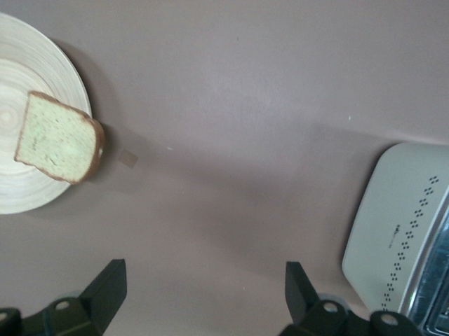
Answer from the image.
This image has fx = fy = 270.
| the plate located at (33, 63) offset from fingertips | left by 289 mm / up by 195 mm / forward by 284 mm |
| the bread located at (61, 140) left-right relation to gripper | left |
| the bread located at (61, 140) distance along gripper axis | 248 mm |
